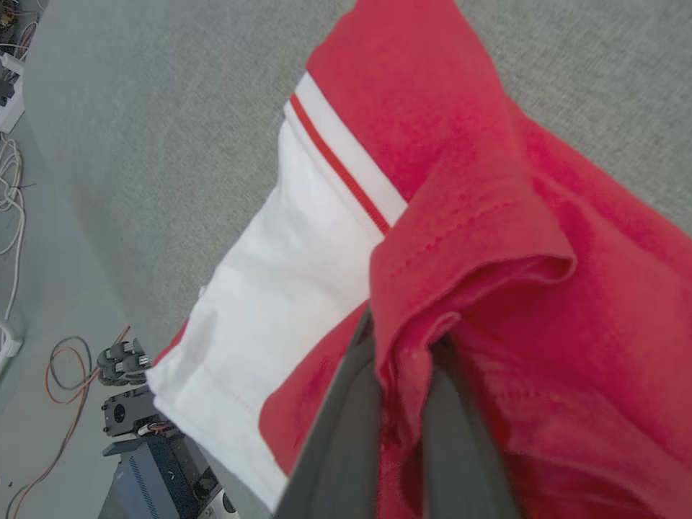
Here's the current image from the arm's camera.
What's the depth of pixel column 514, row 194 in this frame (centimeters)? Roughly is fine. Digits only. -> 8
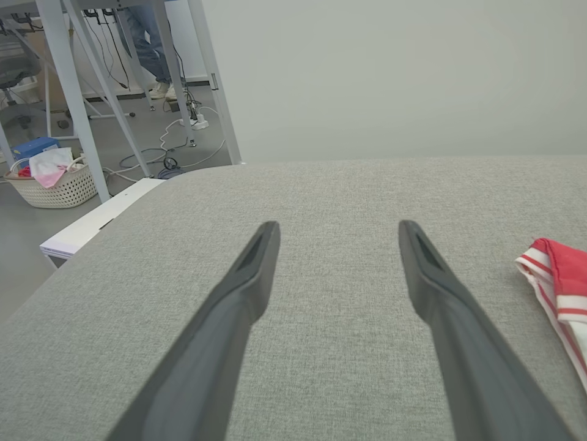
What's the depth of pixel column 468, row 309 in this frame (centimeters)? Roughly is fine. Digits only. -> 7
